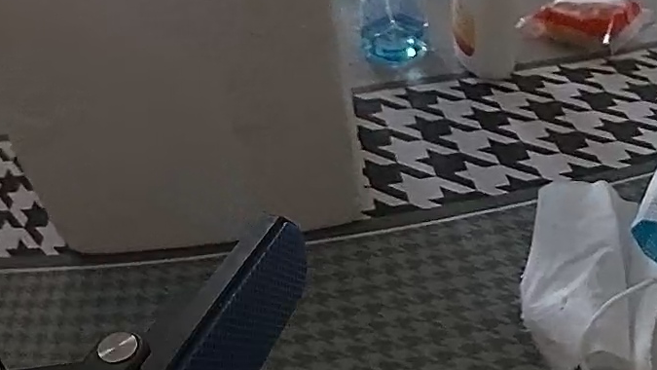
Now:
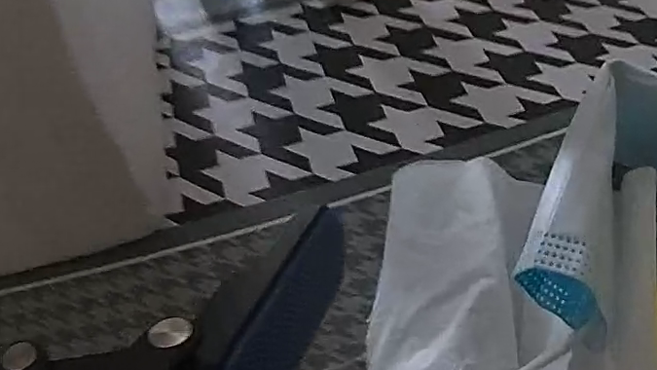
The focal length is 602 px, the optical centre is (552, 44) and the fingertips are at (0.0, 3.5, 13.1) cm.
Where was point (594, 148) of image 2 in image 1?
out of view
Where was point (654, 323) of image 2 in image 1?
out of view
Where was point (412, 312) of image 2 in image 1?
[555, 268]
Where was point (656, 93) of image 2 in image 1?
out of view
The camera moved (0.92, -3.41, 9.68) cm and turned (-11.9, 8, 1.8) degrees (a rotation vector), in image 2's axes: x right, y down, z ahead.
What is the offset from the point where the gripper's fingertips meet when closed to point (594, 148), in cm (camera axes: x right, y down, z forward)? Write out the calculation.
In image 1: out of view, so can't triangulate
Depth ≈ 17.1 cm
Right of the camera = (x − centre x) × depth / focal length = (594 − 552) × 17.1 / 602 = 1.2 cm
Down from the camera = (y − centre y) × depth / focal length = (148 − 44) × 17.1 / 602 = 3.0 cm
Offset = (right, down, depth) − fingertips = (1.2, 3.0, 17.1) − (0.0, 3.5, 13.1) = (1.2, -0.5, 4.0) cm
Between the fingers? no
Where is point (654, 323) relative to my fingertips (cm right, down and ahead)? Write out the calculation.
In image 1: out of view, so can't triangulate
Depth ≈ 15.5 cm
Right of the camera ≈ 2.9 cm
Down from the camera ≈ 7.9 cm
Offset = (right, down, depth) − fingertips = (2.9, 7.9, 15.5) − (0.0, 3.5, 13.1) = (2.9, 4.4, 2.4) cm
Between the fingers? no
